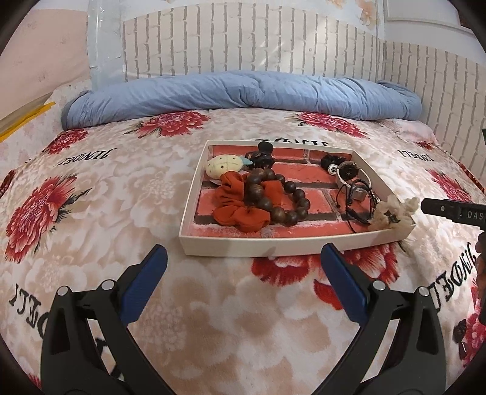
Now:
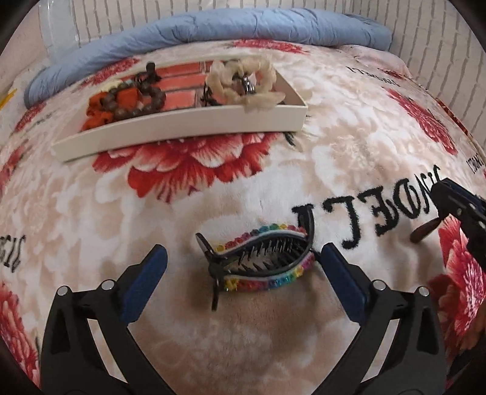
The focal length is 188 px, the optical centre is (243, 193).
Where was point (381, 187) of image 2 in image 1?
[445, 271]
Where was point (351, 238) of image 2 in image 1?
[438, 307]
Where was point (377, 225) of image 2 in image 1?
[446, 296]
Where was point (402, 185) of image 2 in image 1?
[454, 267]
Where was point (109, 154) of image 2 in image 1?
[272, 261]
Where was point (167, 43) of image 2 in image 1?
[232, 103]
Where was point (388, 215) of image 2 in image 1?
[450, 288]
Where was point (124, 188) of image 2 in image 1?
[316, 304]
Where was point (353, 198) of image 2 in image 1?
[434, 283]
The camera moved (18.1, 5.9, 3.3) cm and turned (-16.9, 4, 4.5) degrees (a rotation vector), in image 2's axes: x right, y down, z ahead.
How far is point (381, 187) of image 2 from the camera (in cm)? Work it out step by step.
Same point in image 1: (445, 271)
Lens distortion: too large to triangulate
Estimated depth: about 15.6 cm
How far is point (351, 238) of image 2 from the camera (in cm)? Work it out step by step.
Same point in image 1: (438, 307)
Lens distortion: too large to triangulate
Estimated depth: about 12.6 cm
